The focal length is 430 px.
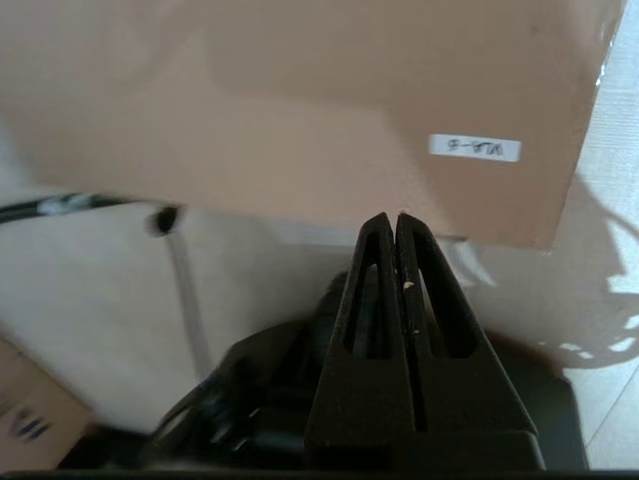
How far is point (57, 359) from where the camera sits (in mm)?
1056

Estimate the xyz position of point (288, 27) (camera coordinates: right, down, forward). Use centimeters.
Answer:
(-1.4, -9.9, 20.1)

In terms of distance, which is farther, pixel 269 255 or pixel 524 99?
pixel 269 255

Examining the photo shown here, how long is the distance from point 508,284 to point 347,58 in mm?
353

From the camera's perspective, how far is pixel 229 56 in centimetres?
21.8

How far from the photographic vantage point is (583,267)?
412 mm

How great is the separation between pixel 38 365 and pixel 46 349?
0.386ft

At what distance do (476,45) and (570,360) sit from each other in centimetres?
47.4

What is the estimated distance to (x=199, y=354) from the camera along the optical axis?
80.7 centimetres

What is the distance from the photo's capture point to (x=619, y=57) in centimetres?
28.5

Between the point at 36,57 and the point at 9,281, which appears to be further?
the point at 9,281

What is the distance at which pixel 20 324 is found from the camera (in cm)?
97.7

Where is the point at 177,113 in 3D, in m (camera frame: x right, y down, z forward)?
(-0.079, -0.071, 0.249)

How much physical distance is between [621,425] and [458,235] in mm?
532

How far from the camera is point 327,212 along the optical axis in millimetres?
259

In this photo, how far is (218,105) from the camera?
0.778 feet

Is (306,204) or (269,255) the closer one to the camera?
(306,204)

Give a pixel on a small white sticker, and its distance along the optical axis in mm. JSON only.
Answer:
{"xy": [474, 147], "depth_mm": 205}
